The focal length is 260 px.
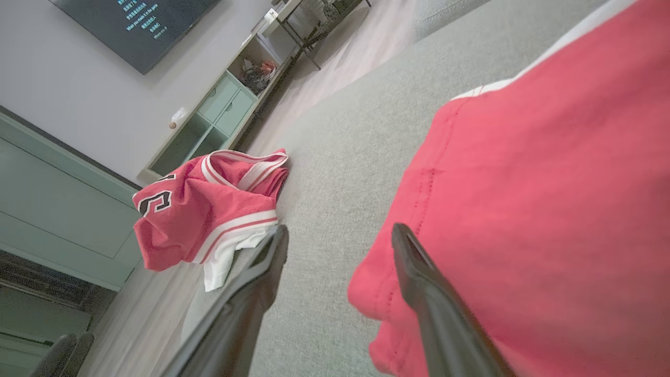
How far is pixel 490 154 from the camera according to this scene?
10.4cm

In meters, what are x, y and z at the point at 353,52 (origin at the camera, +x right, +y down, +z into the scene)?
(0.118, -1.066, 1.740)

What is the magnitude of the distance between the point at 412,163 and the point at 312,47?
10.166 feet

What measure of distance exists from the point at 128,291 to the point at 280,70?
8.281 ft

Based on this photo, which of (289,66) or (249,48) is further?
(289,66)

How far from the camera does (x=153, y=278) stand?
2009mm

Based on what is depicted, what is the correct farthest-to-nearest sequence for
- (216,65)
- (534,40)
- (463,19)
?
(216,65) > (463,19) > (534,40)

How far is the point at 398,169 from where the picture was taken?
20.2 cm

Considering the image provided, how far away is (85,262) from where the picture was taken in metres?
2.300

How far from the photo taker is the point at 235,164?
0.333 m

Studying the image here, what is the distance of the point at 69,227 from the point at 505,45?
323.4cm

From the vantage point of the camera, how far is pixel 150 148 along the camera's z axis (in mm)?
1964

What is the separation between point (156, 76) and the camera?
2.001 metres

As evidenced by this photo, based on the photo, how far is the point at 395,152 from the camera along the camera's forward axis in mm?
215

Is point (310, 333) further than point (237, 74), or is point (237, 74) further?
point (237, 74)

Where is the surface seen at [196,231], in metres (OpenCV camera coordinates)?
(-0.172, 0.027, 0.317)

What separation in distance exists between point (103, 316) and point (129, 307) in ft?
3.027

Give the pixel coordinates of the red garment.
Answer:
(524, 210)
